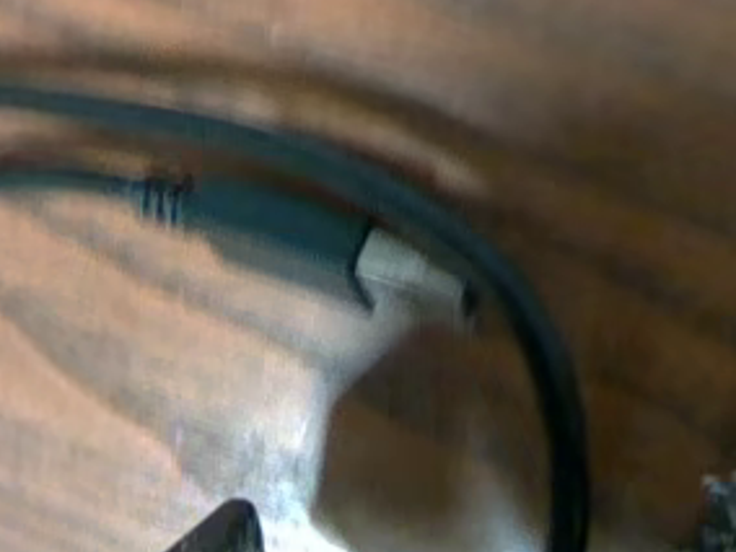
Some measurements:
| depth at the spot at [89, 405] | 12.2 centimeters |
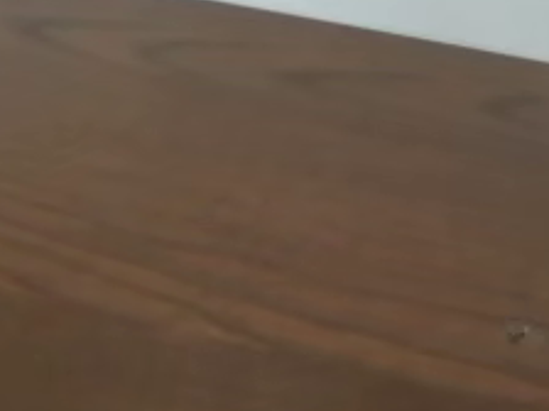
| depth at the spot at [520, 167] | 46.1 centimeters |
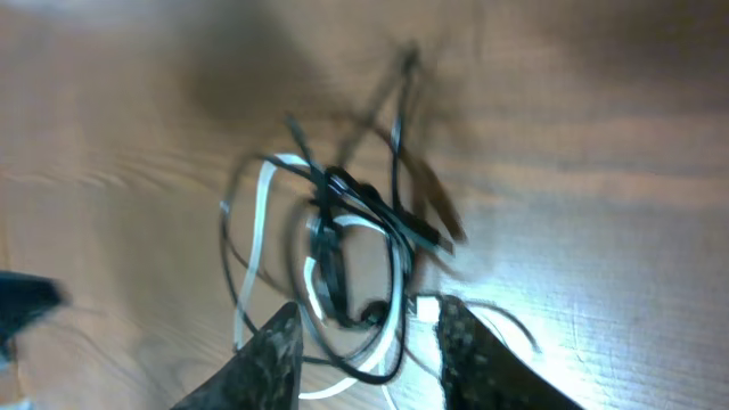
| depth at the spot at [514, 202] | 21.0 centimeters |
